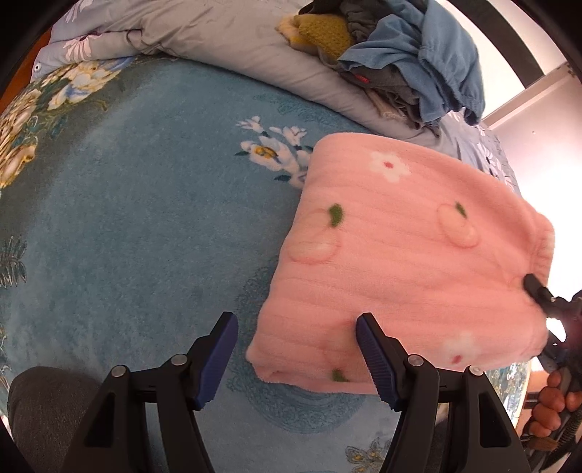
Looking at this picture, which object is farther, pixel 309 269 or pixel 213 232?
pixel 213 232

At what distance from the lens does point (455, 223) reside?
15.1cm

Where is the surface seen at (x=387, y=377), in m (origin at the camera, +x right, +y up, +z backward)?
(0.036, -0.047, -0.072)

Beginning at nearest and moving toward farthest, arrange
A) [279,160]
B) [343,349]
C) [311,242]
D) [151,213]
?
[343,349] → [311,242] → [151,213] → [279,160]

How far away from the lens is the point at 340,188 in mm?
161

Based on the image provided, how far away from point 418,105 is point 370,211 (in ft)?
0.864

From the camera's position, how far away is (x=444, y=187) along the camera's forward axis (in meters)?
0.155

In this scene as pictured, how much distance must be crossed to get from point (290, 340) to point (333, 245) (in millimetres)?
65

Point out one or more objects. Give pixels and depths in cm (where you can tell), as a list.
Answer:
- grey floral quilt [226,40]
- folded pink fleece garment [407,262]: 14.1 cm
- teal floral blanket [127,218]: 16.9 cm

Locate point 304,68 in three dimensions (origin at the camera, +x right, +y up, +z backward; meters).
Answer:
(0.016, 0.283, -0.251)

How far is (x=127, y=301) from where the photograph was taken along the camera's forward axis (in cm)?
15.3

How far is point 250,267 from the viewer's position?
201 millimetres

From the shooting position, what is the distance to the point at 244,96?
0.253 m

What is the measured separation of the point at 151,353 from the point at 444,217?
0.270 meters

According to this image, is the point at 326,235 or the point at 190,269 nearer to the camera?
the point at 326,235

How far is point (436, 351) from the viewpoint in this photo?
0.124 metres

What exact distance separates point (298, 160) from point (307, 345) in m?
0.215

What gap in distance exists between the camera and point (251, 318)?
18.9cm
